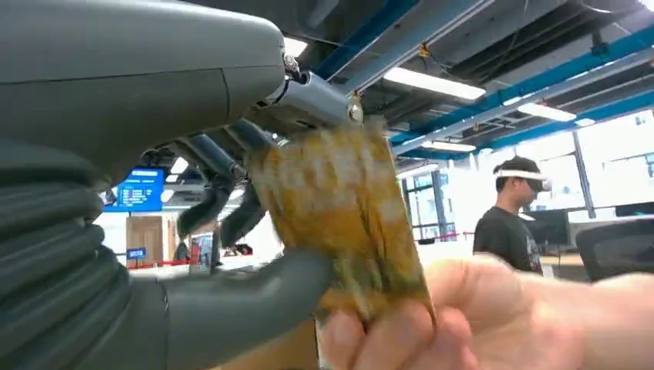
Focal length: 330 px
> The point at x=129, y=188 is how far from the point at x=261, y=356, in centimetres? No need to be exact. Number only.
513
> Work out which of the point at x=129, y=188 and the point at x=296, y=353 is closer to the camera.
point at x=296, y=353
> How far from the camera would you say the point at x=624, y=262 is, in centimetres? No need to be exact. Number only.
64
